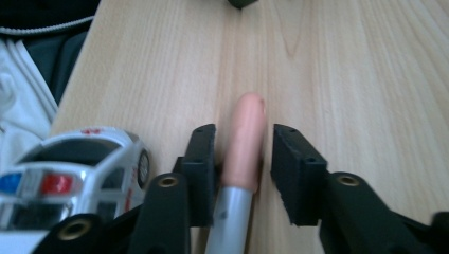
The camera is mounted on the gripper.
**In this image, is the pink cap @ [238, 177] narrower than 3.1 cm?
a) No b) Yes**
b

